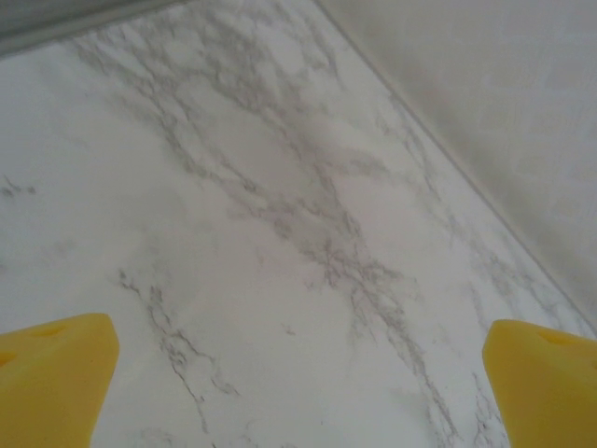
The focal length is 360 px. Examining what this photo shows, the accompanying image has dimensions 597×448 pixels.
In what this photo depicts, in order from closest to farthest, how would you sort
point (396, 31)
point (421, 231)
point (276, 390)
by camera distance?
1. point (276, 390)
2. point (421, 231)
3. point (396, 31)

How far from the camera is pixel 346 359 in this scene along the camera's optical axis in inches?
10.05

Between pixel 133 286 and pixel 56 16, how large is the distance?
7.63 inches

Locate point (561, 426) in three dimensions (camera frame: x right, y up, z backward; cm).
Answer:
(5.2, -4.0, -7.1)

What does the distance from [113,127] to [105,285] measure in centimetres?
10.2

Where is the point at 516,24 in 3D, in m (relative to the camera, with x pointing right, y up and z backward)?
(0.199, 0.180, -0.327)

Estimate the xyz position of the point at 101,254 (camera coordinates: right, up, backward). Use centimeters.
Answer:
(-11.0, -1.7, -20.3)

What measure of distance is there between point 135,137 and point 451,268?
29.2 cm

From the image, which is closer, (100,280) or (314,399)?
(100,280)

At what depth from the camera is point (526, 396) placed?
8.1 cm

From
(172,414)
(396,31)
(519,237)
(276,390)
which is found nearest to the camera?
(172,414)

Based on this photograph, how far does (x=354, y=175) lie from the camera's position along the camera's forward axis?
0.325 meters

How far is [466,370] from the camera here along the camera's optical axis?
0.307 m

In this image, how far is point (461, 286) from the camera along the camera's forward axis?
1.125 feet

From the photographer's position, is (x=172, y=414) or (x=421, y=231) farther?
(x=421, y=231)

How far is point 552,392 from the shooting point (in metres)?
0.073

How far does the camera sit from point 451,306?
0.327 m

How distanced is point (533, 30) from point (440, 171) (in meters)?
0.147

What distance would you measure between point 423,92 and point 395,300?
0.249m

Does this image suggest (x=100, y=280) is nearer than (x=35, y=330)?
No

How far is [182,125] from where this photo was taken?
25.8cm

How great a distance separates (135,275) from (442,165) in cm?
33.0

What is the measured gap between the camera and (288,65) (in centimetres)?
33.5
